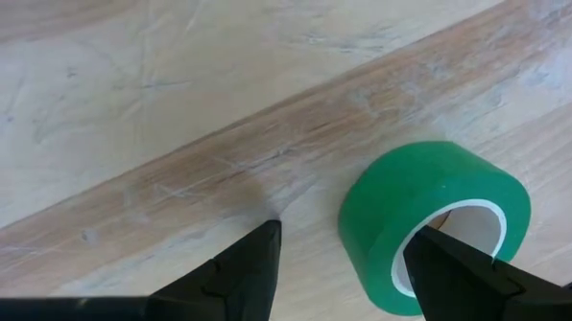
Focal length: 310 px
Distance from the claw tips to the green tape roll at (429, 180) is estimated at 4 centimetres.
